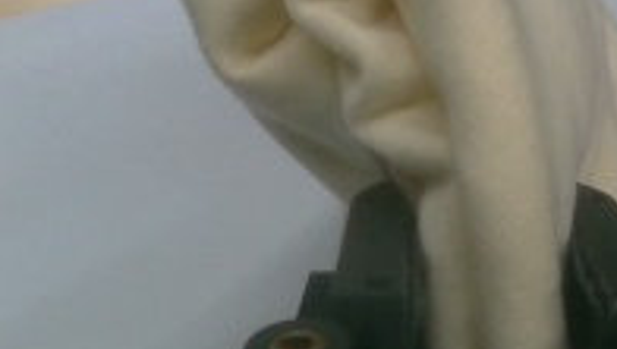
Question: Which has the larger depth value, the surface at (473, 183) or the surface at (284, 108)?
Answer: The surface at (284, 108)

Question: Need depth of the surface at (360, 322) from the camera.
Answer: 7.7 cm

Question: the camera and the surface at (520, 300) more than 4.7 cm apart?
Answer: Yes

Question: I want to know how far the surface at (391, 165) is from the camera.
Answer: 9.6 cm

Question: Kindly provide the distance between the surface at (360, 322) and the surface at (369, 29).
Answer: 3.9 cm

